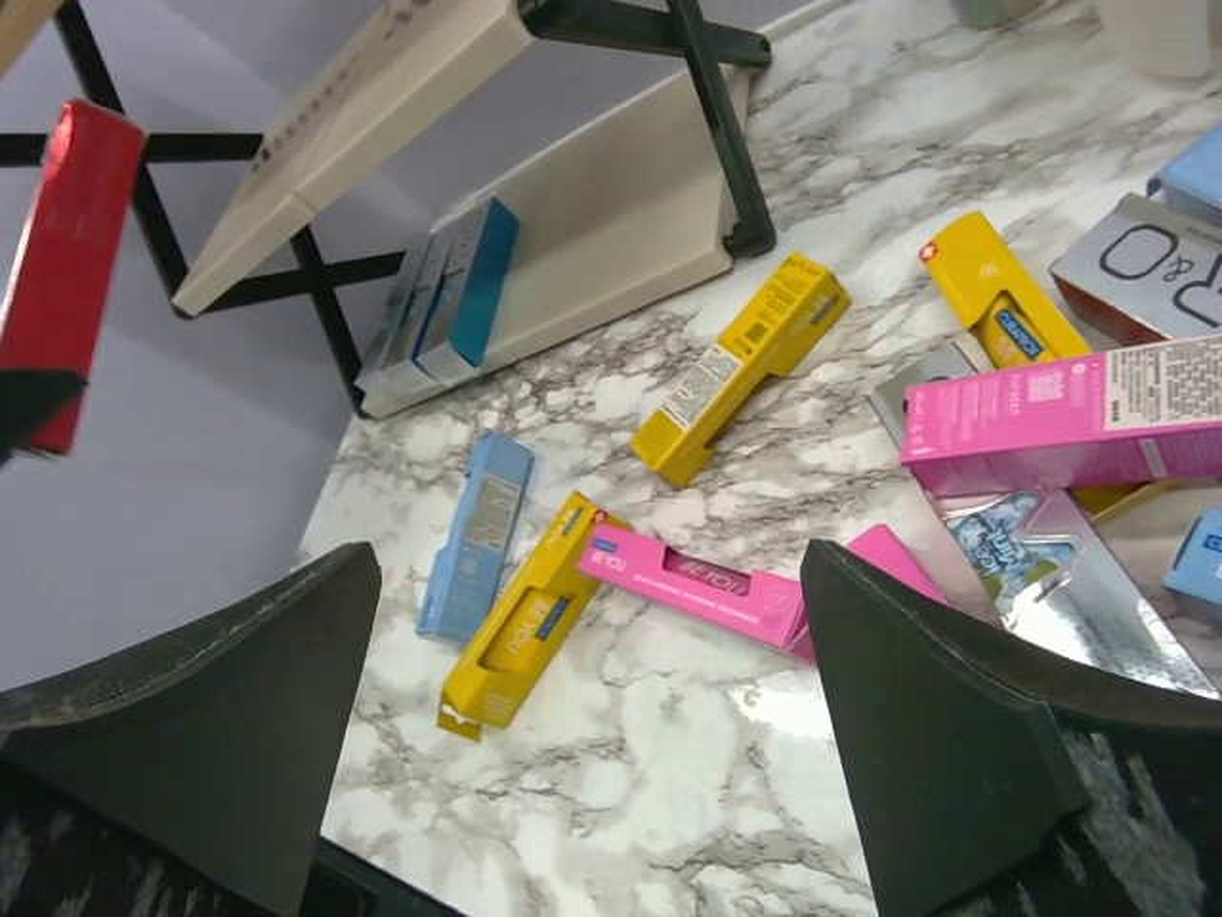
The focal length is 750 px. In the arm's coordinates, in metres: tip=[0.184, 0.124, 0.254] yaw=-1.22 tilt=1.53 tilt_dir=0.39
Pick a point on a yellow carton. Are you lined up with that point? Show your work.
Yellow carton: pixel (799, 304)
Where the gripper would land if it went straight down: (999, 788)
Offset right in the image ~ -0.020 m
Offset up in the image ~ 0.266 m
Image right, in the arm's axes = (cos(yaw), sin(yaw)) = (cos(-1.22), sin(-1.22)) = (0.344, -0.939)
Image up, in the arm's axes = (-sin(yaw), cos(yaw)) = (0.939, 0.344)
Move = offset right * image right + offset up * image up = -0.020 * (0.344, -0.939) + 0.266 * (0.939, 0.344) = (0.243, 0.110) m
Goal = tip + move = (0.184, 0.124) + (0.243, 0.110) = (0.427, 0.234) m
Length of the move = sqrt(0.243**2 + 0.110**2) = 0.267 m
Lined up (within 0.02 m)? 0.267 >= 0.02, so no
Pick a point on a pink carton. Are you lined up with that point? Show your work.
Pink carton: pixel (1131, 415)
Where the gripper would land if it went straight down: (999, 788)
Offset right in the image ~ 0.098 m
Offset up in the image ~ 0.093 m
Image right, in the arm's axes = (cos(yaw), sin(yaw)) = (cos(-1.22), sin(-1.22)) = (0.344, -0.939)
Image up, in the arm's axes = (-sin(yaw), cos(yaw)) = (0.939, 0.344)
Move = offset right * image right + offset up * image up = 0.098 * (0.344, -0.939) + 0.093 * (0.939, 0.344) = (0.121, -0.060) m
Goal = tip + move = (0.184, 0.124) + (0.121, -0.060) = (0.305, 0.064) m
Length of the move = sqrt(0.121**2 + (-0.060)**2) = 0.135 m
Lined up (within 0.02 m)? 0.135 >= 0.02, so no
